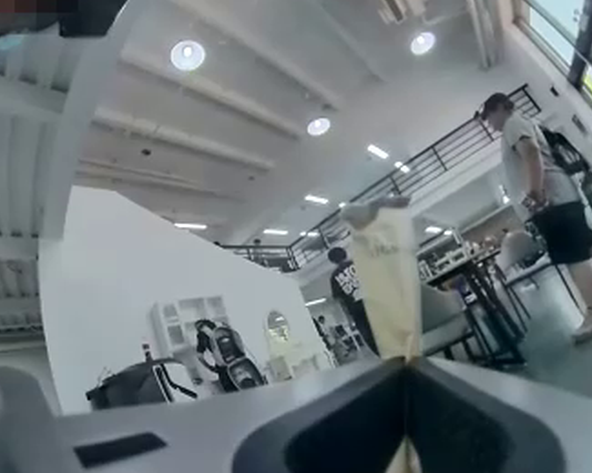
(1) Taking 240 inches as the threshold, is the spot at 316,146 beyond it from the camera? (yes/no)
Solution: Yes
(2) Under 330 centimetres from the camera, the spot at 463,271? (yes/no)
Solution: Yes
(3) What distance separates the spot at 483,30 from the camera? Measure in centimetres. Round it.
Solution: Estimated at 374 centimetres.
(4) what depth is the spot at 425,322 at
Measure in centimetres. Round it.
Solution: It's roughly 113 centimetres from the lens.
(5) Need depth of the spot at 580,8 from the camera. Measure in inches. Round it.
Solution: Depth: 60 inches.
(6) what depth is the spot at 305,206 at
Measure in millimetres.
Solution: Somewhere near 9162 millimetres.
